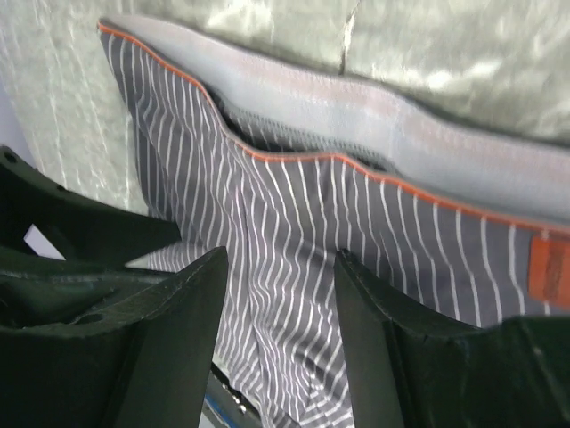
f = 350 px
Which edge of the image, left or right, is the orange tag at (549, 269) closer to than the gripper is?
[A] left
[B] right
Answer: B
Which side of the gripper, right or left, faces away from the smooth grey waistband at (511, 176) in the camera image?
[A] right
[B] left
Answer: B
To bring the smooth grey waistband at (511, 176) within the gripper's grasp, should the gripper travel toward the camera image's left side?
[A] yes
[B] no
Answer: B
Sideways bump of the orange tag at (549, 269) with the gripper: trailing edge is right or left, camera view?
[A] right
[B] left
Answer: B
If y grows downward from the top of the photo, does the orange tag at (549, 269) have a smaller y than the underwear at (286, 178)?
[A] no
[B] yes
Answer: A
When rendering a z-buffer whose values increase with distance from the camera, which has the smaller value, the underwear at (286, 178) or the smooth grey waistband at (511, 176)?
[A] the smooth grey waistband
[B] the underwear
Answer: A
